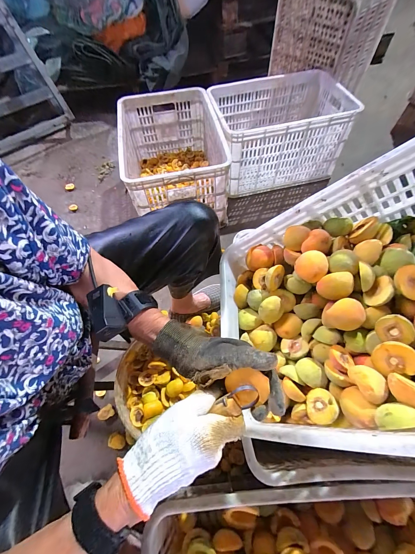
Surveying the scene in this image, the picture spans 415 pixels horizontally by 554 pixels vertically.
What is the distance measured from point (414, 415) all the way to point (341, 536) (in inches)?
12.34

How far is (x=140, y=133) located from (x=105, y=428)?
1.116 meters

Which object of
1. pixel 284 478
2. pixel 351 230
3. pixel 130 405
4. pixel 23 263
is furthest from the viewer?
pixel 130 405

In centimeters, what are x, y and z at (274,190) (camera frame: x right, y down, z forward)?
(29.6, -37.9, 105.7)

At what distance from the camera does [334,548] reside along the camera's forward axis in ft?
1.295

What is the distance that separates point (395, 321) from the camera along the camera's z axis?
0.342m

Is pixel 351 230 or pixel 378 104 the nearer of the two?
pixel 351 230

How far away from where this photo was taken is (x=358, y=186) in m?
0.384

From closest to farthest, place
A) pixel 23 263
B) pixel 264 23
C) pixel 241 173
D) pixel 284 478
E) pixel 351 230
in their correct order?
pixel 23 263 < pixel 284 478 < pixel 351 230 < pixel 241 173 < pixel 264 23

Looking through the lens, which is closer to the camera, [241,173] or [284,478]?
[284,478]

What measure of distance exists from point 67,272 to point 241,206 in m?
0.845

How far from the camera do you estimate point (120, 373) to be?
0.531 m

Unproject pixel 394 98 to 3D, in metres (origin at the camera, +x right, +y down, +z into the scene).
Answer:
(1.032, -0.985, 1.328)

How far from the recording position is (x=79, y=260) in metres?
0.317

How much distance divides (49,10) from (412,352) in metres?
1.975

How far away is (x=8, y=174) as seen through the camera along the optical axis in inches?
8.01

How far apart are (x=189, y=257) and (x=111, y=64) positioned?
4.397 feet

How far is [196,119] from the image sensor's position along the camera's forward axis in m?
1.043

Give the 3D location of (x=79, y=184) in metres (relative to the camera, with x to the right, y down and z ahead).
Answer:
(-0.601, -0.434, 1.127)

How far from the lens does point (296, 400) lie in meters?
0.399

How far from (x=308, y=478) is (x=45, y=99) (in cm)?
175.1

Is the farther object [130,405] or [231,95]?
[231,95]

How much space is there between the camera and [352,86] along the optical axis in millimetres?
1085
